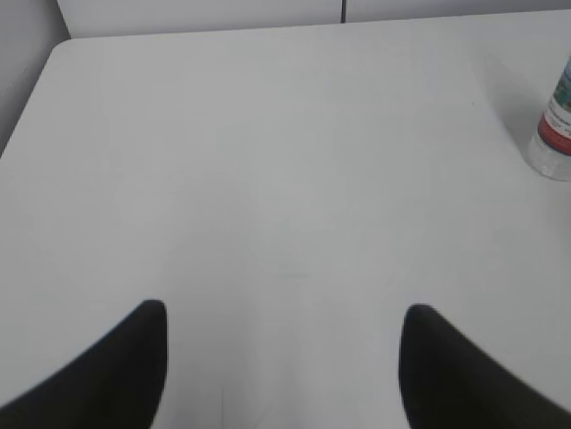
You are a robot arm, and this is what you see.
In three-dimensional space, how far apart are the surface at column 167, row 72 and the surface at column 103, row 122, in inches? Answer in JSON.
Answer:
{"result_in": 4.6}
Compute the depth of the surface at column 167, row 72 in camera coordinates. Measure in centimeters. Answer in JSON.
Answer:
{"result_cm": 61.0}
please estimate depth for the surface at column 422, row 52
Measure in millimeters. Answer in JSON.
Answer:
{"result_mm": 620}
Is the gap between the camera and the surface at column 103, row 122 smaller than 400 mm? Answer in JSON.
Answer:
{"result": false}
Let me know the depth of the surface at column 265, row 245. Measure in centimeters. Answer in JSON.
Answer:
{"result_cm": 42.4}
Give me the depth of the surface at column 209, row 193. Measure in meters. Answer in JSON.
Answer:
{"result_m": 0.467}
